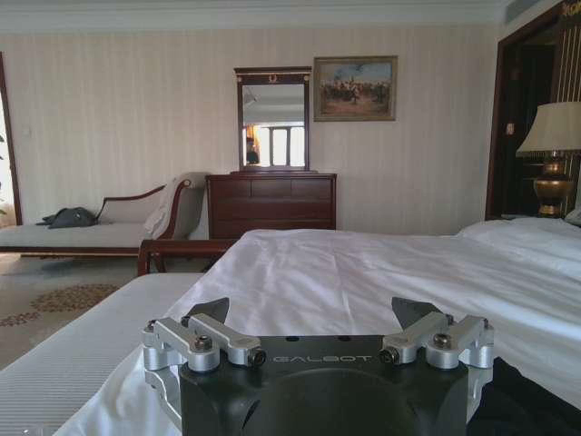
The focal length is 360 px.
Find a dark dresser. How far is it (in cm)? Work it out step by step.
Location: (270, 203)
Opposite edges: (208, 206), (335, 201)
Span in the image = √((335 - 208)² + (206 - 201)²) = 127 px
True span ≈ 111.8 cm
Distance from the camera = focal length × true span / span in the image = 360 × 111.8 / 127 = 316.9 cm
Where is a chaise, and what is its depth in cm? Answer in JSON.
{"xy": [109, 232], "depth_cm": 307.0}
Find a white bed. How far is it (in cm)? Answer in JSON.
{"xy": [380, 272], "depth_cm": 104.7}
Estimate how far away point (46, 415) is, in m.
0.72
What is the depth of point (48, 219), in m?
3.46
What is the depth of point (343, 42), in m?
3.38
